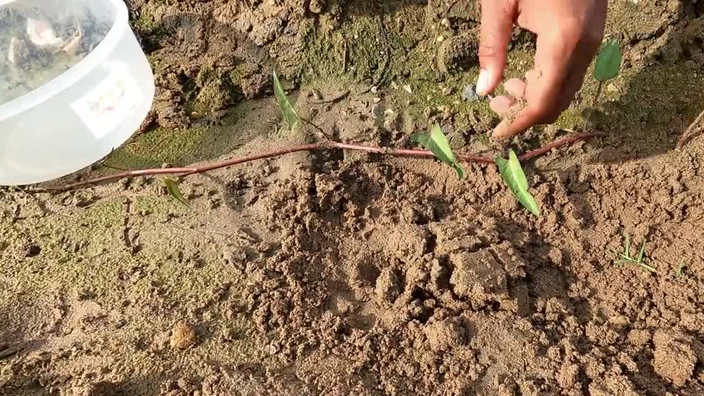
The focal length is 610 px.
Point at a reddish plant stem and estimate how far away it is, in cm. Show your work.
Location: (298, 150)
Edges: (34, 188), (587, 137)
Apparent span = √((587 − 34)² + (188 − 137)²) = 555 px
Physical span ≈ 43.8 cm
Depth = focal length × physical span ÷ apparent span = 610 × 43.8 ÷ 555 = 48.1 cm
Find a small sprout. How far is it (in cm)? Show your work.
Location: (605, 70)
Edges: (584, 129), (616, 39)
Apparent span = √((616 − 584)² + (129 − 39)²) = 96 px
Physical span ≈ 7.0 cm
Depth = focal length × physical span ÷ apparent span = 610 × 7.0 ÷ 96 = 44.5 cm
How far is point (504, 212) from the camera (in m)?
0.451
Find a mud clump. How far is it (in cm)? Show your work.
Location: (673, 357)
Edges: (659, 331), (685, 383)
Apparent span = √((685 − 659)² + (383 − 331)²) = 58 px
Physical span ≈ 3.5 cm
Depth = focal length × physical span ÷ apparent span = 610 × 3.5 ÷ 58 = 36.8 cm
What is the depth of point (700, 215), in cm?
44.1
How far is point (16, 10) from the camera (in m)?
0.517
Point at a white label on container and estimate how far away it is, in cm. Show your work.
Location: (108, 102)
Edges: (87, 127), (131, 78)
Apparent span = √((131 − 87)² + (127 − 78)²) = 66 px
Physical span ≈ 5.1 cm
Depth = focal length × physical span ÷ apparent span = 610 × 5.1 ÷ 66 = 47.1 cm
